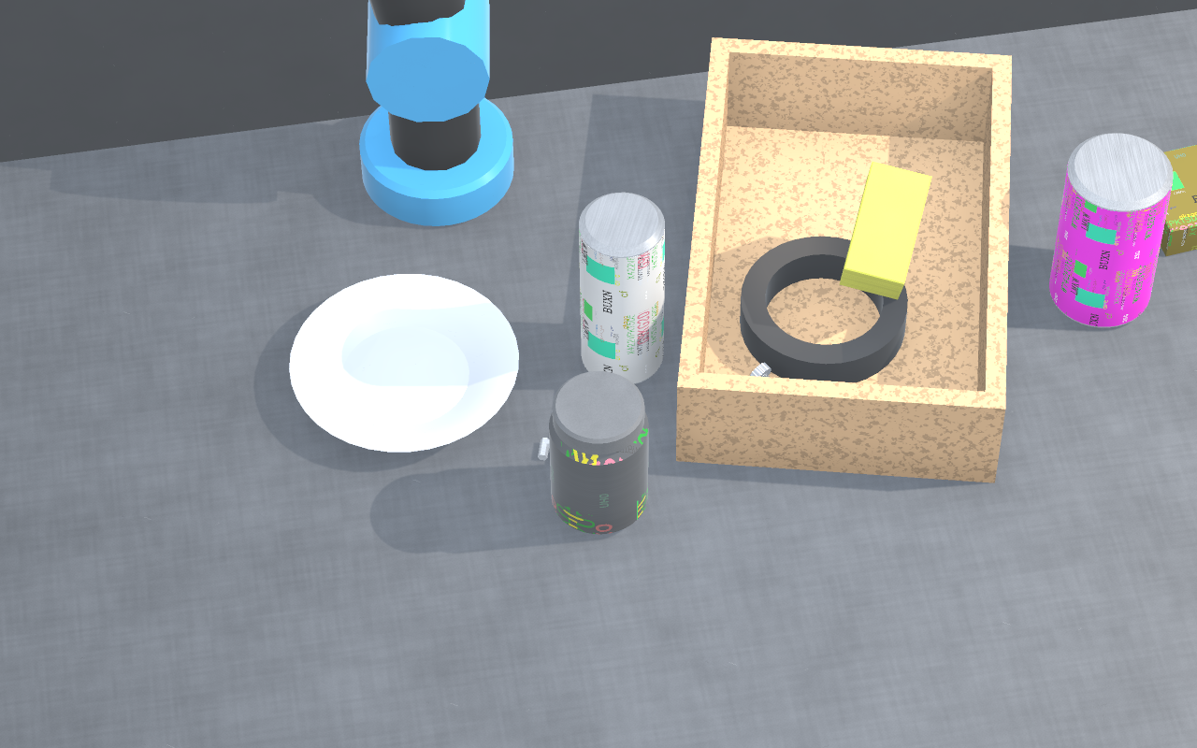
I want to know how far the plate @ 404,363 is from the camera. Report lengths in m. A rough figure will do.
2.1 m

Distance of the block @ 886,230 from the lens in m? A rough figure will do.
2.0 m

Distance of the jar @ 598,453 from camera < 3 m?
yes

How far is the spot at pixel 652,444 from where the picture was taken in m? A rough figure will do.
2.0 m

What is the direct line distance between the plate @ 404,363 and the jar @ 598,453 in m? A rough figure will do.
0.2 m

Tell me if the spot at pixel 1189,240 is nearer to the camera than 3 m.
yes

